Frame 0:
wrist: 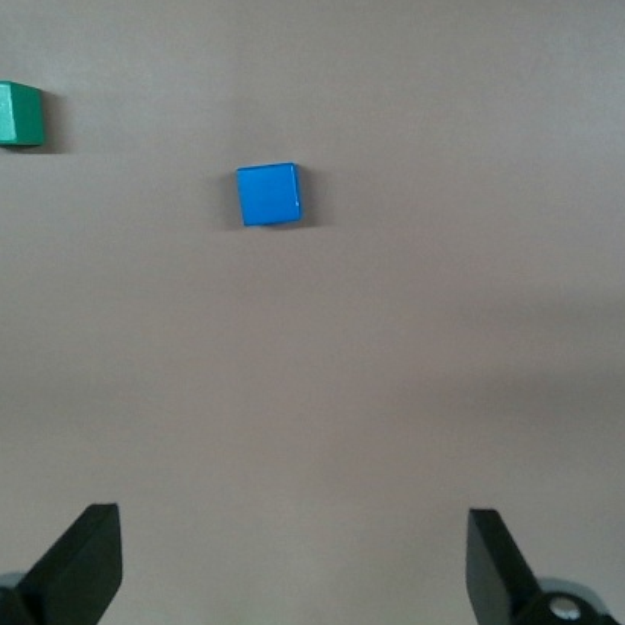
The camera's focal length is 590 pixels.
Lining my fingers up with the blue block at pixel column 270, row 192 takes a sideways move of 0.045 metres to the left.
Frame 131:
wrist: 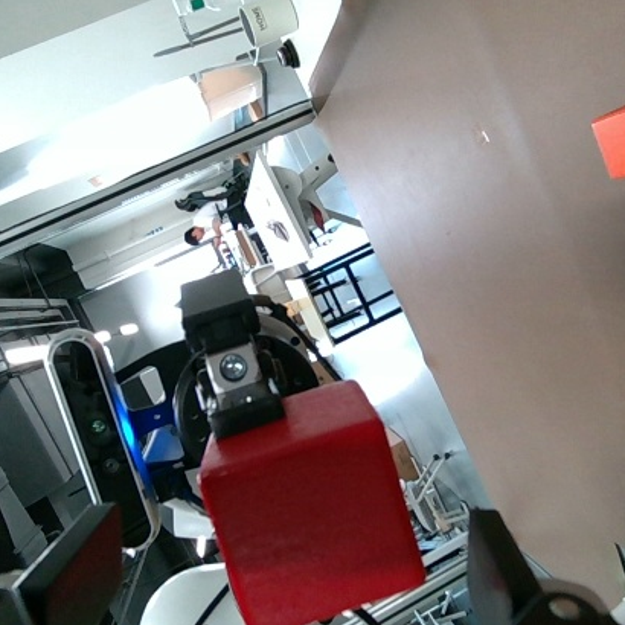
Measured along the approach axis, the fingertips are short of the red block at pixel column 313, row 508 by 0.007 metres.
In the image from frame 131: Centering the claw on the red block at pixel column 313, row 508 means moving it 0.003 metres to the right and 0.001 metres up.
